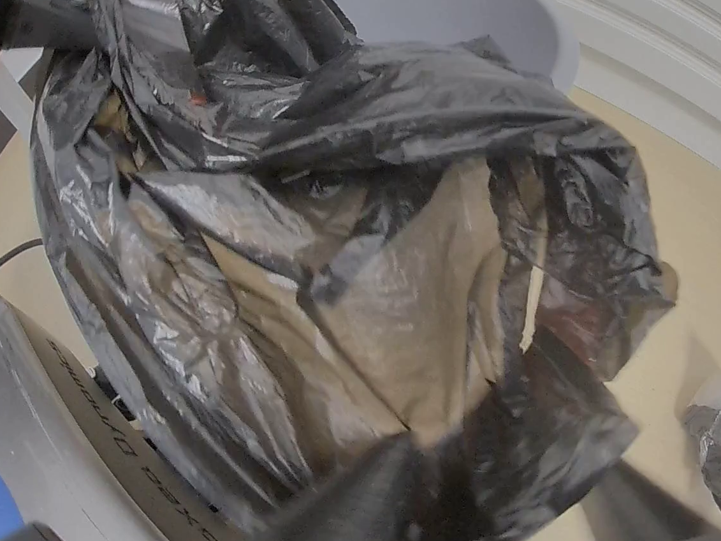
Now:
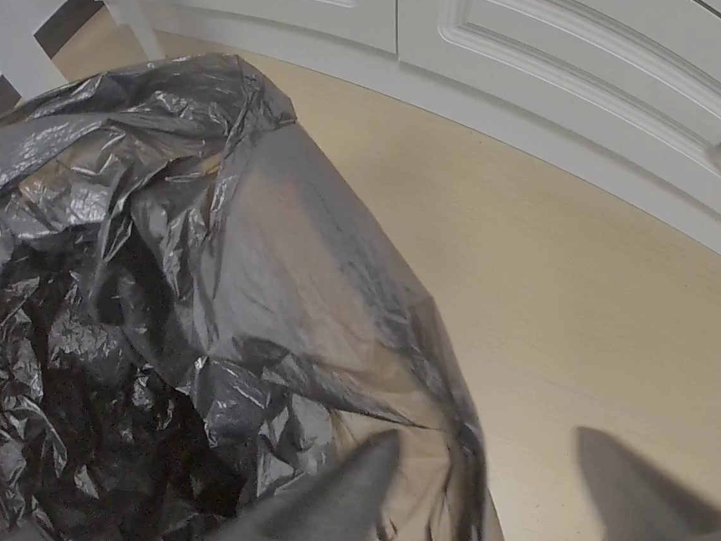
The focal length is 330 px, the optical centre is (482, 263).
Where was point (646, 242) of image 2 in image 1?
[687, 165]
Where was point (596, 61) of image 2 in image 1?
[648, 10]
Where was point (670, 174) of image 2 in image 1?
[703, 102]
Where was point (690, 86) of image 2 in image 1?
[712, 26]
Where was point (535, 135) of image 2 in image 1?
[599, 75]
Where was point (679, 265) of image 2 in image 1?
[715, 186]
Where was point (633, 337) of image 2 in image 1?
[683, 228]
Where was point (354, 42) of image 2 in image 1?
out of view
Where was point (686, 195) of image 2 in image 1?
[716, 124]
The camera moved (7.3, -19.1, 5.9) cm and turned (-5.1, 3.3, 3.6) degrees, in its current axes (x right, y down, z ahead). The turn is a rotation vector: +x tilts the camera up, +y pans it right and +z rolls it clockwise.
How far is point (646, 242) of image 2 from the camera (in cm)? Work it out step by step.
Same point in image 1: (687, 165)
Lens distortion: too large to triangulate
Depth by eye ≈ 41.2 cm
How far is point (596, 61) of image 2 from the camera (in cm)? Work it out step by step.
Same point in image 1: (648, 10)
Lens distortion: too large to triangulate
Depth by eye ≈ 25.8 cm
